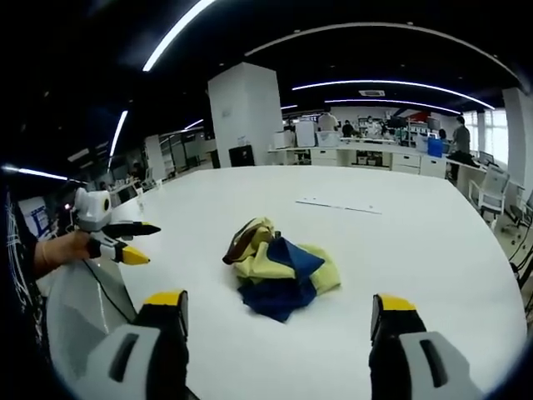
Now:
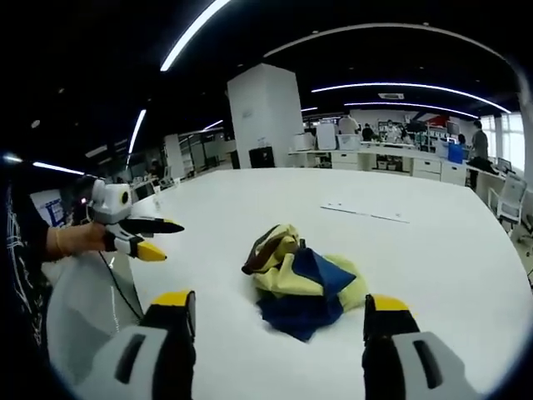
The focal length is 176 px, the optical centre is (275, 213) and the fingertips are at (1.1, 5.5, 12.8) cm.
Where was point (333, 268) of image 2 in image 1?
[305, 254]
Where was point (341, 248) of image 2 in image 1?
[314, 239]
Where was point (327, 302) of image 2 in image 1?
[300, 284]
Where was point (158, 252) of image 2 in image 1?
[142, 256]
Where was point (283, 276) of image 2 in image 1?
[258, 262]
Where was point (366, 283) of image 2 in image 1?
[336, 268]
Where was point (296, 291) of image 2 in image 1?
[271, 275]
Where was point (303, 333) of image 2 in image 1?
[281, 315]
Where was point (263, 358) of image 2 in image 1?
[246, 339]
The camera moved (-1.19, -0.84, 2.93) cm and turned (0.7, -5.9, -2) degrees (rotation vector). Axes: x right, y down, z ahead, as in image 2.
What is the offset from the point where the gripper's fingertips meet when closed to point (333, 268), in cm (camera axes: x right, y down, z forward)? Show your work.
Match in image 1: (305, 254)
Lens distortion: too large to triangulate
Estimated depth ~ 22.0 cm
Right of the camera ~ 7.8 cm
Down from the camera ~ 7.5 cm
Offset = (right, down, depth) - fingertips = (7.8, 7.5, 22.0) - (1.1, 5.5, 12.8) = (6.7, 2.0, 9.2) cm
Is that point where the fingertips would close? no
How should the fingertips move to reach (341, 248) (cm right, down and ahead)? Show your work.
Match in image 1: (314, 239)
Lens distortion: small
With the camera's turn undone = (314, 239) rotated by (-0.7, 5.9, 2) degrees = (333, 244)
Parallax in x = 333 - 341 = -8 px, too small to triangulate
Estimated depth ~ 35.4 cm
Right of the camera ~ 14.0 cm
Down from the camera ~ 7.7 cm
Offset = (right, down, depth) - fingertips = (14.0, 7.7, 35.4) - (1.1, 5.5, 12.8) = (12.9, 2.2, 22.6) cm
Is that point where the fingertips would close? no
